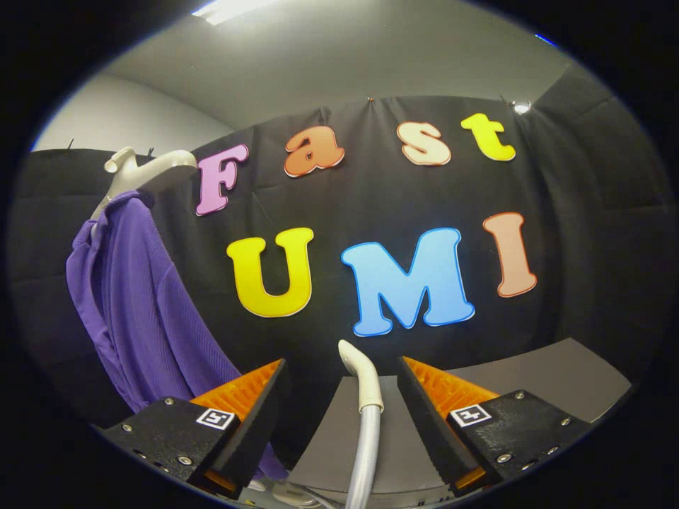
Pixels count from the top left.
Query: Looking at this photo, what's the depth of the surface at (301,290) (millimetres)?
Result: 678 mm.
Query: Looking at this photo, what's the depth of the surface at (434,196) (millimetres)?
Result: 621 mm.
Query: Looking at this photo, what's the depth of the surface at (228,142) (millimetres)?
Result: 812 mm.
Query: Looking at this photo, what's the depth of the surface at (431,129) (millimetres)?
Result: 653 mm.
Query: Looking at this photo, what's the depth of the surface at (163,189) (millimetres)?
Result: 263 mm.
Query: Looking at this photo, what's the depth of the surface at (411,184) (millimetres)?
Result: 644 mm.
